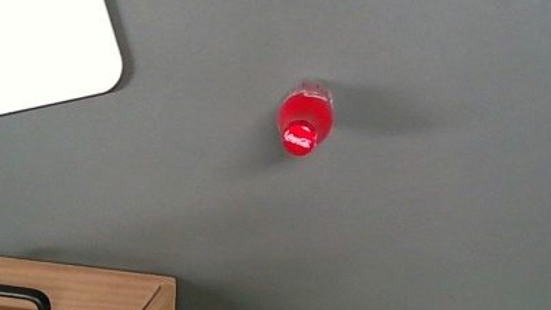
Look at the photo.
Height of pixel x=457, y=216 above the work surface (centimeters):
0.0
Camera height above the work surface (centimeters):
59.3
